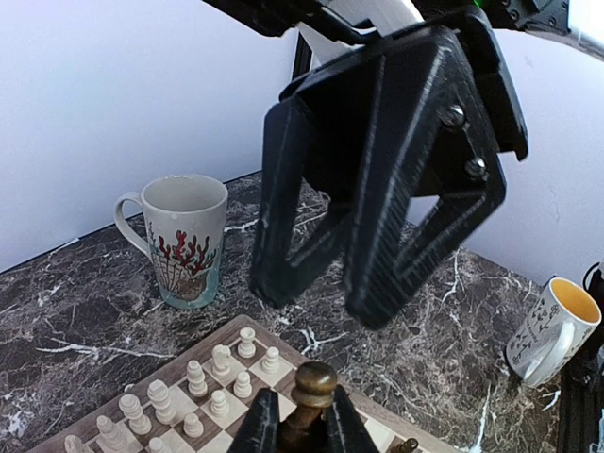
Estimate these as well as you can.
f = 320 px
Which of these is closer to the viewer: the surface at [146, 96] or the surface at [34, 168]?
surface at [34, 168]

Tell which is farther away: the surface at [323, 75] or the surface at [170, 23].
surface at [170, 23]

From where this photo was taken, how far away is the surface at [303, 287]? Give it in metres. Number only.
0.115

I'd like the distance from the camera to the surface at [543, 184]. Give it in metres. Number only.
0.515

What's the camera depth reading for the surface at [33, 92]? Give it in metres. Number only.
0.311

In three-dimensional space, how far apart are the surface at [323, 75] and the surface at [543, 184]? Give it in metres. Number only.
0.633

